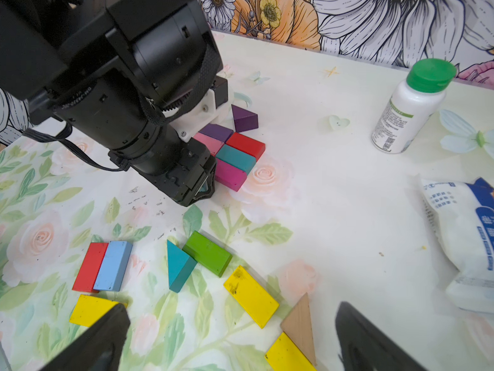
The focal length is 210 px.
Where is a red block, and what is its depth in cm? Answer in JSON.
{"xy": [95, 254], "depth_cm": 28.6}
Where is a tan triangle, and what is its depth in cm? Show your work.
Location: (295, 324)
Opposite edges: (284, 332), (311, 329)
Span in the image = √((311 - 284)² + (332 - 329)²) = 27 px
True span ≈ 2.6 cm
Depth = focal length · true span / span in the image = 210 · 2.6 / 27 = 20.2 cm
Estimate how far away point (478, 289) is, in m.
0.199
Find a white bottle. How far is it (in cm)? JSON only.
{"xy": [418, 95], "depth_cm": 24.3}
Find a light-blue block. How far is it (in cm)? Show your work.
Location: (110, 276)
Opposite edges: (102, 262), (125, 269)
Span in the image = √((125 - 102)² + (269 - 262)²) = 24 px
True span ≈ 3.2 cm
Depth = focal length · true span / span in the image = 210 · 3.2 / 24 = 28.0 cm
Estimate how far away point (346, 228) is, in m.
0.268
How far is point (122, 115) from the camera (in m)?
0.166
